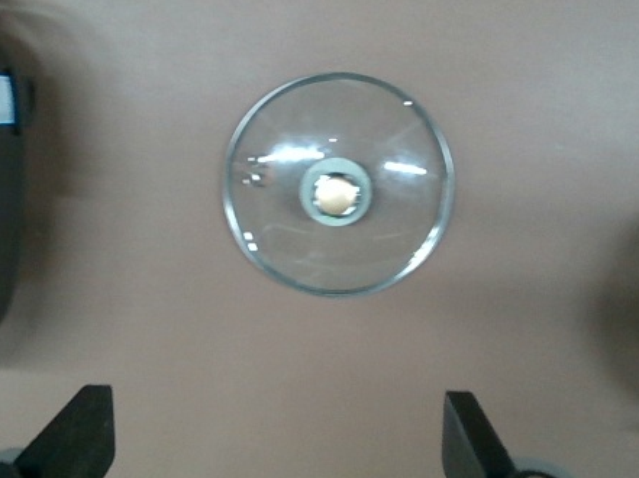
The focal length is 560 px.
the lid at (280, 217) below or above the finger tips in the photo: above
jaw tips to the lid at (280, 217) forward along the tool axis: 0.441 metres
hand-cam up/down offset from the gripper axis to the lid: up 0.014 metres
